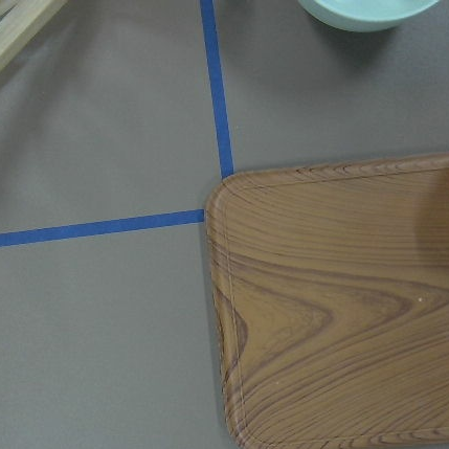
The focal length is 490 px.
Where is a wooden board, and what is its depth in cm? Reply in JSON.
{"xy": [373, 304], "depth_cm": 36.5}
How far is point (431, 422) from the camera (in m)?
0.362
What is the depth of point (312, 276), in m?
0.366
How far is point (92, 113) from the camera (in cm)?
38.4
